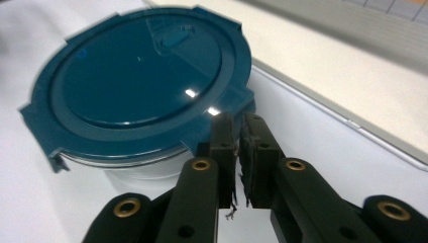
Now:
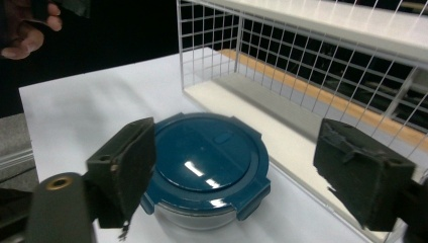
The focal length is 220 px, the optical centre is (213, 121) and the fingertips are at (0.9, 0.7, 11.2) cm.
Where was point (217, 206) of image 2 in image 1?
[156, 147]
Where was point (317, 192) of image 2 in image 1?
[335, 105]
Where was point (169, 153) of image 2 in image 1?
[85, 73]
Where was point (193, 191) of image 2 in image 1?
[118, 127]
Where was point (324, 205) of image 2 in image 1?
[345, 120]
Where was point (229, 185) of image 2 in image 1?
[185, 106]
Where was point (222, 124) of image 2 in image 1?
[177, 18]
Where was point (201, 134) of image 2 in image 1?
[141, 38]
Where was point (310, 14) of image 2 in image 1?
out of view
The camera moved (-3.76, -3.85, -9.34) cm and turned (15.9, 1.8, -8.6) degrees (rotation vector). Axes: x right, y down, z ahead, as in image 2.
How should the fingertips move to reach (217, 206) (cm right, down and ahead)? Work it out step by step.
Same point in image 1: (156, 147)
Lens distortion: small
Without the rotation = (156, 147) rotated by (-15.9, -1.8, 8.6) degrees = (136, 203)
Disparity in x = 136 - 217 = -81 px
Pixels from centre = 136 - 213 = -77 px
Depth = (focal length × move right - pixels from centre × move ahead) / disparity = (220 × (-3.76) - (-77) × (-9.34)) / (-81) = (-827.2 - 719.18) / (-81) = -1546.38 / (-81) = 19.1 cm
Right of the camera = (x - centre x) × depth / focal length = (217 - 213) × 19.1 / 220 = 0.3 cm
Down from the camera = (y - centre y) × depth / focal length = (206 - 121) × 19.1 / 220 = 7.4 cm
Offset = (right, down, depth) - fingertips = (0.3, 7.4, 19.1) - (0.9, 0.7, 11.2) = (-0.6, 6.7, 7.9) cm
Is that point where the fingertips would close? no
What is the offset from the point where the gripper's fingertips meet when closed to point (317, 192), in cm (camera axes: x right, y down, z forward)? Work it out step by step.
Same point in image 1: (335, 105)
Lens distortion: small
Without the rotation = (335, 105) rotated by (-15.9, -1.8, 8.6) degrees = (326, 185)
Disparity in x = 326 - 317 = 9 px, too small to triangulate
Depth ≈ 27.9 cm
Right of the camera = (x - centre x) × depth / focal length = (317 - 213) × 27.9 / 220 = 13.2 cm
Down from the camera = (y - centre y) × depth / focal length = (192 - 121) × 27.9 / 220 = 9.0 cm
Offset = (right, down, depth) - fingertips = (13.2, 9.0, 27.9) - (0.9, 0.7, 11.2) = (12.3, 8.3, 16.7) cm
Is that point where the fingertips would close? no
